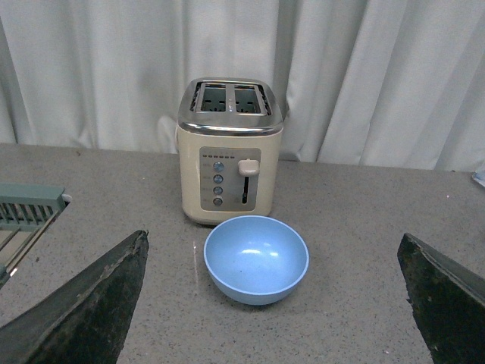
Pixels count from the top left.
Looking through the gripper camera, what's the vertical distance between the gripper's aim line and the blue bowl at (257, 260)?
About 0.251 metres down.
how far ahead of the gripper tips is the blue bowl along its axis
0.253 metres.
